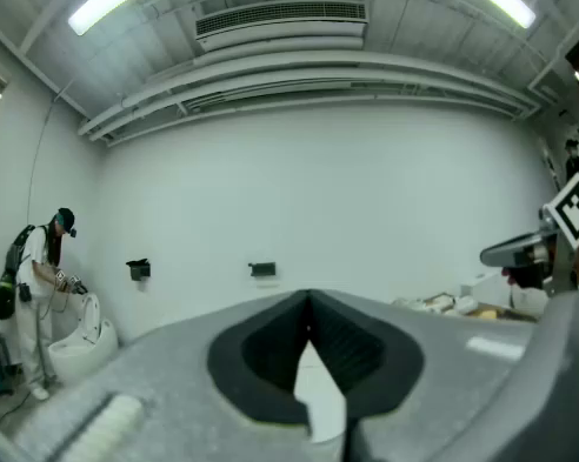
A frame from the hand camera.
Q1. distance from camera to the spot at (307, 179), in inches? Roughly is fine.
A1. About 60 inches.

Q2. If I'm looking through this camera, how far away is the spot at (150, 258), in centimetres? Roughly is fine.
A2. Depth: 157 centimetres.

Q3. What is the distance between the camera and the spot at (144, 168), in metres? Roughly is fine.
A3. The depth is 1.73 metres.

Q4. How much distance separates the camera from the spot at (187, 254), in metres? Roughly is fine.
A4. Maybe 1.54 metres.

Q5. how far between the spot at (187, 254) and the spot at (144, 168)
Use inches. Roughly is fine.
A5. Approximately 49 inches.

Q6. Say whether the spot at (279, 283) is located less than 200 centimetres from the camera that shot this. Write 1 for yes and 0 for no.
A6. 1

